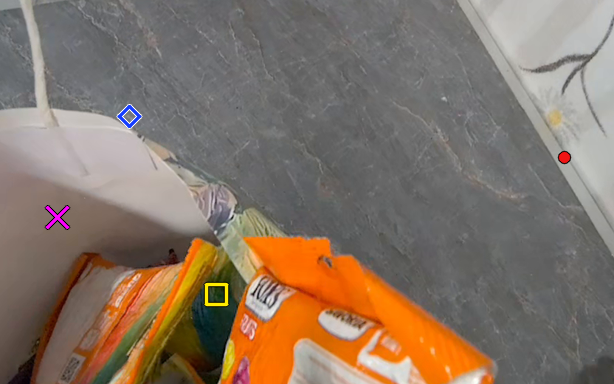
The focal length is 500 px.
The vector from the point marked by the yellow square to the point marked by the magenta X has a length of 94 mm.
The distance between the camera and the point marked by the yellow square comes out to 249 mm.
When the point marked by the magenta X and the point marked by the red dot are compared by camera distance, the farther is the point marked by the red dot.
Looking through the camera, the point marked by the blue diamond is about 509 mm away.
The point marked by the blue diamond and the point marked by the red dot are 482 mm apart.
